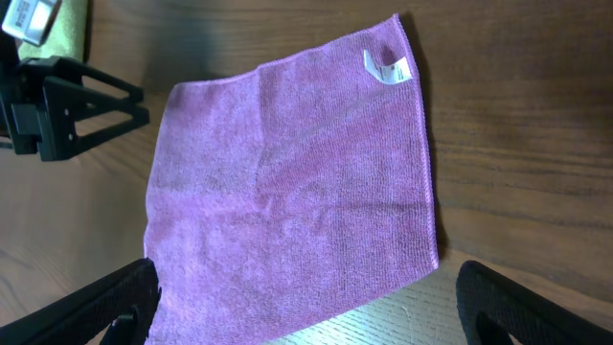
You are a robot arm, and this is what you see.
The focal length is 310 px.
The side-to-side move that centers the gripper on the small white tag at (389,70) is 2.4 in to the right.
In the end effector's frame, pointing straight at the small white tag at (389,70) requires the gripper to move up.
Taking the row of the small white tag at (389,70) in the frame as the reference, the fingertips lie below it.
